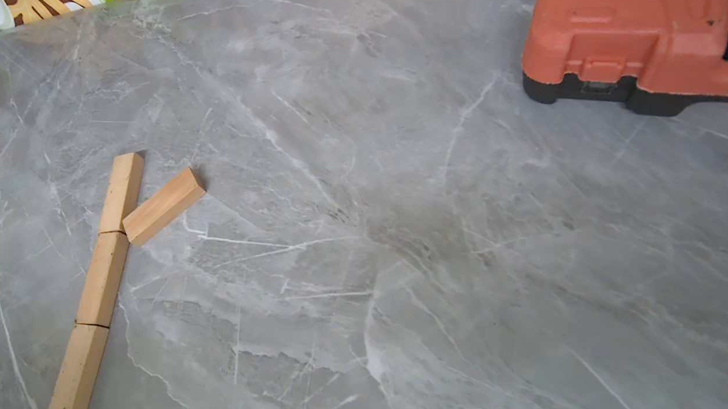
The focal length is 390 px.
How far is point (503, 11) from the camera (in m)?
0.304
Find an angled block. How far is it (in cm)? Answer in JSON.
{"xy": [69, 405], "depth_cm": 29.6}
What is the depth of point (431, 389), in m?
0.230
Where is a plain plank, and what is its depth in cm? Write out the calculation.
Pixel: (173, 199)
Edge pixels: (126, 235), (197, 180)
Span in pixels = √((197 − 126)² + (235 − 180)²) = 90 px
Real span ≈ 7.6 cm
Depth = focal length × real span ÷ span in pixels = 390 × 7.6 ÷ 90 = 32.9 cm
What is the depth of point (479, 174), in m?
0.265
